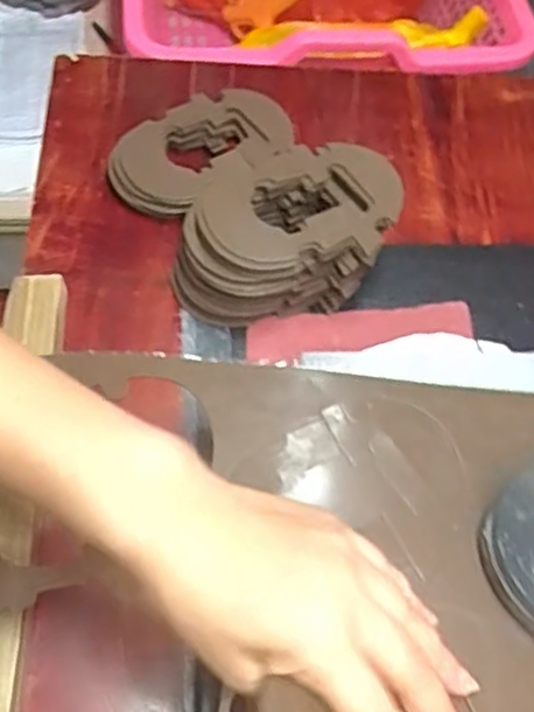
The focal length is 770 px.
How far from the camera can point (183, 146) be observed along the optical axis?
54.9 cm

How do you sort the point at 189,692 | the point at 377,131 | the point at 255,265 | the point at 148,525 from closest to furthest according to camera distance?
the point at 148,525 < the point at 189,692 < the point at 255,265 < the point at 377,131

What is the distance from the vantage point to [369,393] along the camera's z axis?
16.06 inches

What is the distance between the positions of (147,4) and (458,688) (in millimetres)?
834

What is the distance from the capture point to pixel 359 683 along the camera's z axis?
0.28m

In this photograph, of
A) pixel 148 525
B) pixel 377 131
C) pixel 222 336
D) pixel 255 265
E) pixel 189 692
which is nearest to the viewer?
pixel 148 525

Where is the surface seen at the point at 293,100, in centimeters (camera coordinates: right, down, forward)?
(1.9, -19.5, 59.0)

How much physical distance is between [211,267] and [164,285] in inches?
2.43

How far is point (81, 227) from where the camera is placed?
0.52 m

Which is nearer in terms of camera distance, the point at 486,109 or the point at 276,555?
the point at 276,555

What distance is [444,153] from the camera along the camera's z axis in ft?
1.94

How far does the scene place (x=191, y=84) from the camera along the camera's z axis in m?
0.60

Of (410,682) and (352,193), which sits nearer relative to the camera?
(410,682)

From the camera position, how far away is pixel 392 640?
0.29 meters

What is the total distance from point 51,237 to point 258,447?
8.80 inches

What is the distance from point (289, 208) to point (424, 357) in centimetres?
13.6

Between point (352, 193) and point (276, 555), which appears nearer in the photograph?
point (276, 555)

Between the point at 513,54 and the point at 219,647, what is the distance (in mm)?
613

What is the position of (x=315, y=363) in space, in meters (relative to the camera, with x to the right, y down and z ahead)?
(0.025, 0.004, 0.414)

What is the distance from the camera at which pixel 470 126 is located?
0.60 metres

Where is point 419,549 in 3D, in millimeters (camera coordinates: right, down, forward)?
(70, 90, 371)

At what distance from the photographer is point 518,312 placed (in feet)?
1.71

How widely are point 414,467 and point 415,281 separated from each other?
6.38 inches
